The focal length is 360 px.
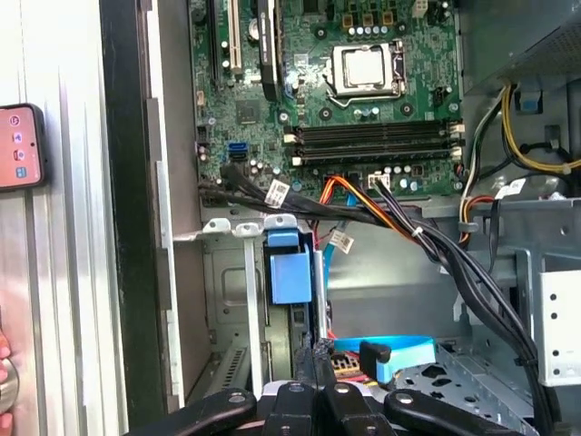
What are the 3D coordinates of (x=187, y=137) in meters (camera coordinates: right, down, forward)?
(-0.088, -0.072, 0.307)

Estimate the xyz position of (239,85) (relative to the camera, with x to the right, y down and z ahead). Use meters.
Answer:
(-0.048, -0.126, 0.332)

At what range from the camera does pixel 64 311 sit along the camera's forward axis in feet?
1.166

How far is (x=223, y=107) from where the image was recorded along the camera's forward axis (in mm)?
333

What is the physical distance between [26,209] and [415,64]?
1.320ft

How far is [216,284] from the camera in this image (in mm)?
350

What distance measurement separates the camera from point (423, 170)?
33.3 centimetres

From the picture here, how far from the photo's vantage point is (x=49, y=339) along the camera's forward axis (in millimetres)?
356

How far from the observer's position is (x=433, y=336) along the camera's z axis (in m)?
0.353

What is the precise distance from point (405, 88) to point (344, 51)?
0.215ft

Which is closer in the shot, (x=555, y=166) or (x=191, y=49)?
(x=555, y=166)

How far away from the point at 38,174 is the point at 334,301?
1.016ft

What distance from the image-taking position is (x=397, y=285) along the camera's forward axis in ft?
1.159

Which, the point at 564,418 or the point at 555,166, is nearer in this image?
the point at 564,418

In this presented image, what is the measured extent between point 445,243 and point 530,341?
0.272 ft

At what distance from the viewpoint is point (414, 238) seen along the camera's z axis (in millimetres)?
280

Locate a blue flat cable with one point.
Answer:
(393, 351)

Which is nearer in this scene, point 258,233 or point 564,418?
point 258,233
